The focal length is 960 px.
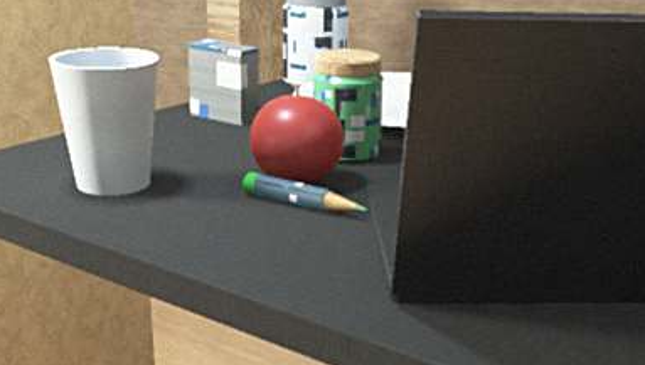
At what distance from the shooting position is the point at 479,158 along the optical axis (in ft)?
1.84

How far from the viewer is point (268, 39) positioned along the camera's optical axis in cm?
270.8

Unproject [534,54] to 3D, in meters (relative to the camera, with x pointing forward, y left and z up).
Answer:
(0.521, -0.115, 0.069)

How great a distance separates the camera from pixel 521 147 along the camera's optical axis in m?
0.56

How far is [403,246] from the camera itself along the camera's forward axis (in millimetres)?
597

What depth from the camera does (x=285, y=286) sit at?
0.65 m

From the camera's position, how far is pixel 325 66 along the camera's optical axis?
892 millimetres

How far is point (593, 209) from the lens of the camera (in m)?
0.58

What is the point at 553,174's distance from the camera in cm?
56.8

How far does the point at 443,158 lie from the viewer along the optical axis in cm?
55.9
